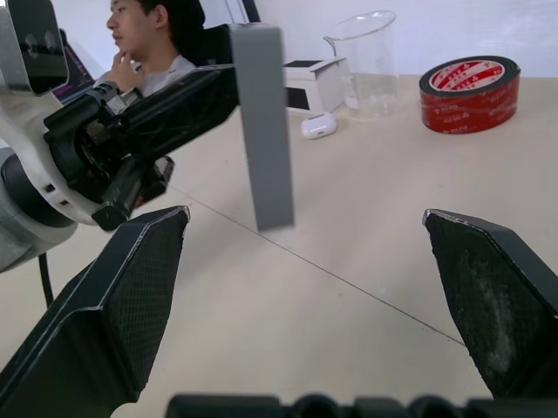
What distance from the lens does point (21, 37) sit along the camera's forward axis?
0.137 m

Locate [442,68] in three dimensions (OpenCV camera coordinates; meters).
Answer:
(0.211, -0.180, 0.443)

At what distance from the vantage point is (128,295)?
0.064 m

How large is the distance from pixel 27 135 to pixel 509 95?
0.440m

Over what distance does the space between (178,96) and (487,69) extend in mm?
410

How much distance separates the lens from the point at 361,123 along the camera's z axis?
50.0 centimetres

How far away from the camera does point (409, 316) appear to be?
25.7cm

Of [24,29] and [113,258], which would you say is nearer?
[113,258]

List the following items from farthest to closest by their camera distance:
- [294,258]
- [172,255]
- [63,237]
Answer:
[294,258] → [63,237] → [172,255]

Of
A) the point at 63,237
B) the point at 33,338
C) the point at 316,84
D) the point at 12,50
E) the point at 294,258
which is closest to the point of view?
the point at 33,338

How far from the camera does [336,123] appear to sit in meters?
0.508

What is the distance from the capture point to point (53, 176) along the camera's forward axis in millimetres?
152

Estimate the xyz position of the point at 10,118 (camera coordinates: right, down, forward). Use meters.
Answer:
(-0.118, -0.038, 0.147)

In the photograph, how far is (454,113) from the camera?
385 mm

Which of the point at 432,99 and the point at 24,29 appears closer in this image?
the point at 24,29

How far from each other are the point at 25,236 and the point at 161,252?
0.144 metres

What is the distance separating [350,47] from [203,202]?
0.927 ft

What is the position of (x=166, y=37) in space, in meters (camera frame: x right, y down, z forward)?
(-0.304, -0.449, 0.900)

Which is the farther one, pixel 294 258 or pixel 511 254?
pixel 294 258

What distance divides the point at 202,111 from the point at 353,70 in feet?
1.158

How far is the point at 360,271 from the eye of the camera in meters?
0.303

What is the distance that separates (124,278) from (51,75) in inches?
5.64

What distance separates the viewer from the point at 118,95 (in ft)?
0.577
